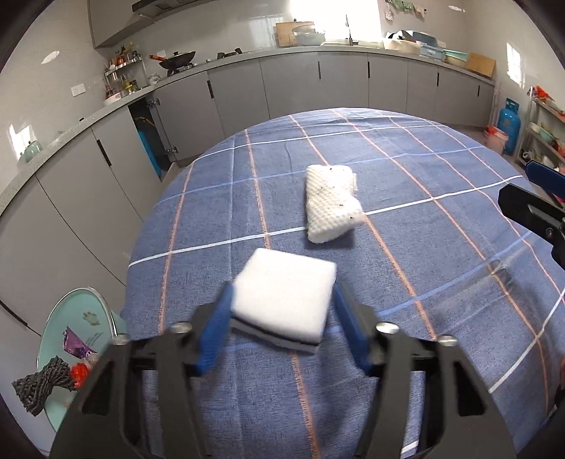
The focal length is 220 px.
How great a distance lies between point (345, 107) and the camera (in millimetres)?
1534

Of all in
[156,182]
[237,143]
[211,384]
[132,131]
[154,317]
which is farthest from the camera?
[156,182]

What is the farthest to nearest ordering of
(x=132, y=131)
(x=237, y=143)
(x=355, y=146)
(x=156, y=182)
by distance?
1. (x=156, y=182)
2. (x=132, y=131)
3. (x=237, y=143)
4. (x=355, y=146)

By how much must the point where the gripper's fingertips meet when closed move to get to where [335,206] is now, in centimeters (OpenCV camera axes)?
(4.2, -5.5, 3.6)

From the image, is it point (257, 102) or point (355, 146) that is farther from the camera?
point (257, 102)

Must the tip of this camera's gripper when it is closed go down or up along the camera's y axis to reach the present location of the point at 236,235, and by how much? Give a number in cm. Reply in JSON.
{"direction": "up", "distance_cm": 3.2}

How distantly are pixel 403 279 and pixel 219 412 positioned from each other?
0.15 meters

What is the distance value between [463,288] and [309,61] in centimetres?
170.0

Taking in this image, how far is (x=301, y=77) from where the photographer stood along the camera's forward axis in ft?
4.33

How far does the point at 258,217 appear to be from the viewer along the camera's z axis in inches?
7.95

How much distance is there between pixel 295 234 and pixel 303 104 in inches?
64.71

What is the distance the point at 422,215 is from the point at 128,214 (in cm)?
116.0

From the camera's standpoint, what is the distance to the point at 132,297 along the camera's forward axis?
0.486 feet

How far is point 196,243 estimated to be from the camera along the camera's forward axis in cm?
18.4

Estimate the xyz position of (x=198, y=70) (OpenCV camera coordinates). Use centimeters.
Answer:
(-60.1, -114.2, 114.5)

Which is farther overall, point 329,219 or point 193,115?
point 193,115

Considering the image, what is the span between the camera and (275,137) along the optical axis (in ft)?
1.06

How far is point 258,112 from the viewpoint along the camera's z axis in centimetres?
148.8

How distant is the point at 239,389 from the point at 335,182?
0.18m

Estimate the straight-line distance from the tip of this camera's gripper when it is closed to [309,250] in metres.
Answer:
0.05

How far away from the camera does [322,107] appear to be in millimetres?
1518

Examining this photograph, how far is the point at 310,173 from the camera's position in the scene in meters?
0.22

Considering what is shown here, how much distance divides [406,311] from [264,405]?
0.346 feet

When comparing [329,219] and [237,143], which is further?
[237,143]

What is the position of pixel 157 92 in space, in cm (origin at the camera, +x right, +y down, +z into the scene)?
(-93.2, -103.8, 117.3)

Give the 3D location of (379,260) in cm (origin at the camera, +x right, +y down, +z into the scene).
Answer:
(7.3, 2.2, 15.4)

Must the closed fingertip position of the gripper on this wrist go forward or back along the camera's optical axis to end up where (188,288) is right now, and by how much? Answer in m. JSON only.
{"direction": "forward", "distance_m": 0.020}
